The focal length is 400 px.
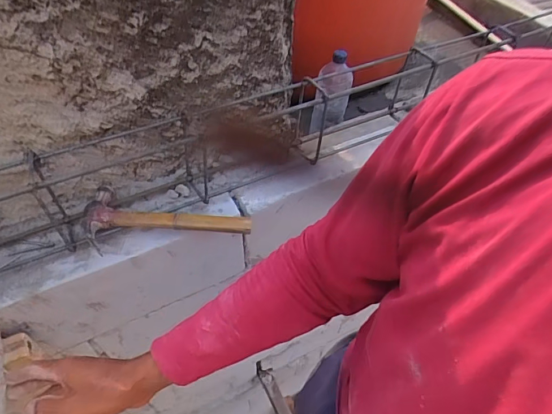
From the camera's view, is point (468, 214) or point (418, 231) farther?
point (418, 231)

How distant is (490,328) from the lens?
0.223 meters

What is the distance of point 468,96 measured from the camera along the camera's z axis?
0.811ft

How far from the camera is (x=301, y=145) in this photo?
78.9cm

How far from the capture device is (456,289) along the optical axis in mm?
243

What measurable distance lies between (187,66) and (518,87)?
0.487 meters

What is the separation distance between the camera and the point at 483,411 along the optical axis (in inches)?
9.00

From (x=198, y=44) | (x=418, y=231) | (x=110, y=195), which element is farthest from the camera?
(x=110, y=195)

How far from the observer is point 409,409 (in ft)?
0.967

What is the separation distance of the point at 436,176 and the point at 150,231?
502 mm

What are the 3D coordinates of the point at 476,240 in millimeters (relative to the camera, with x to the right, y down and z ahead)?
(119, 20, 237)

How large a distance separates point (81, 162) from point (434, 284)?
22.57 inches

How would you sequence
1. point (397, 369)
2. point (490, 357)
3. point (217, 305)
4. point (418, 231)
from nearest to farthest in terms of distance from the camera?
point (490, 357) → point (418, 231) → point (397, 369) → point (217, 305)

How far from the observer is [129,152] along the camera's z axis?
662mm

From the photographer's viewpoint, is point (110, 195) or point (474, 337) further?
point (110, 195)

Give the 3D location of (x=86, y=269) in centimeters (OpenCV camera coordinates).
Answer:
(-29.4, 9.7, 61.6)

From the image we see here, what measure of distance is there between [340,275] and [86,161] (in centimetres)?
46.7

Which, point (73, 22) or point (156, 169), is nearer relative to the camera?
point (73, 22)

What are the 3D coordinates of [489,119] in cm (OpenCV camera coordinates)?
(12.4, -5.1, 23.2)

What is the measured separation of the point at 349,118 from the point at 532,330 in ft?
2.974

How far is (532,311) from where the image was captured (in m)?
0.204

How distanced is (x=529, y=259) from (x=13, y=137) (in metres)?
0.624

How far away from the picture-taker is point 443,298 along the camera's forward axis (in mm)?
250
